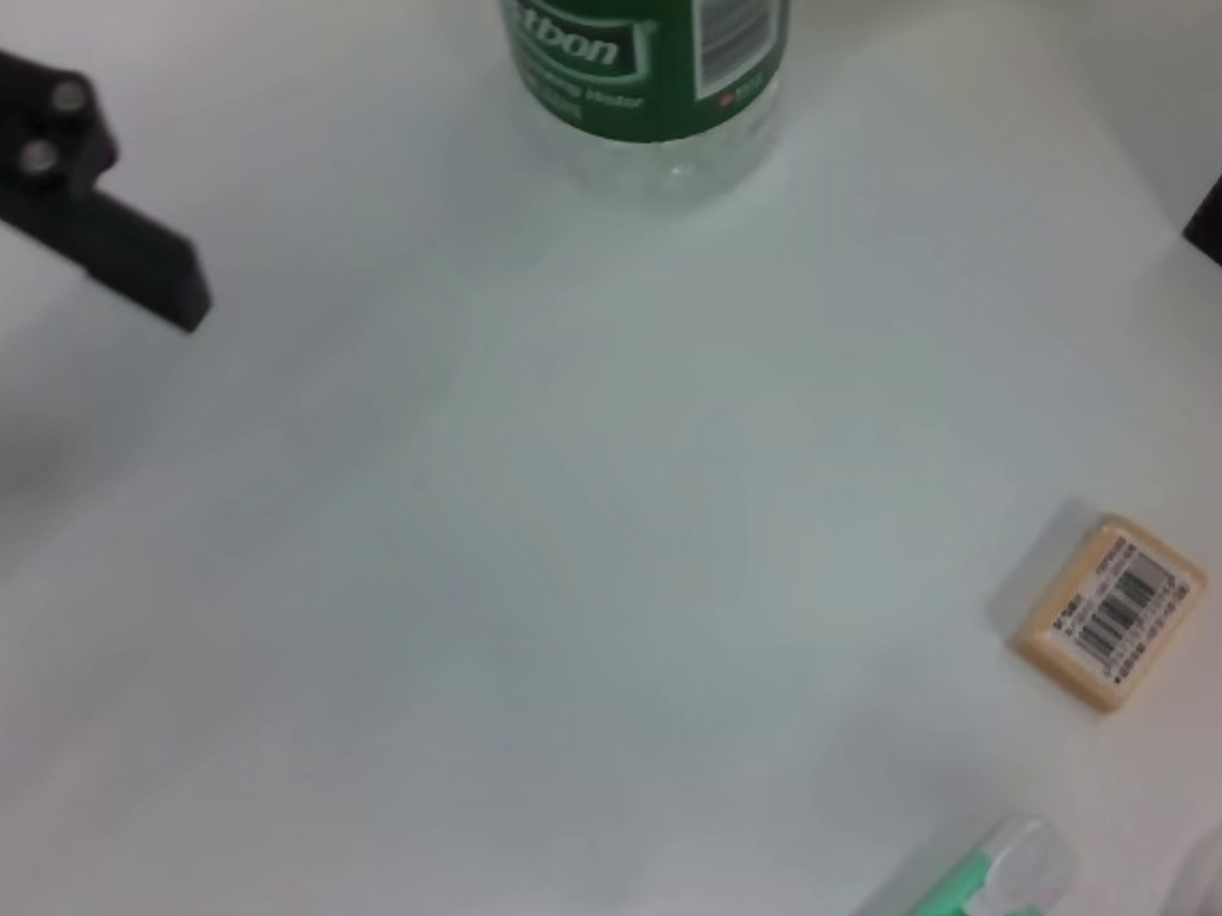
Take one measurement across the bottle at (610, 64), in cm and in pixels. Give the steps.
True size ≈ 5.4 cm
Edges: (514, 64), (782, 64)
Size in pixels = 782 − 514 = 268 px
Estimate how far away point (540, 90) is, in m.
0.262
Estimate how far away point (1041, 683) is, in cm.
25.0
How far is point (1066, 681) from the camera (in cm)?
24.7
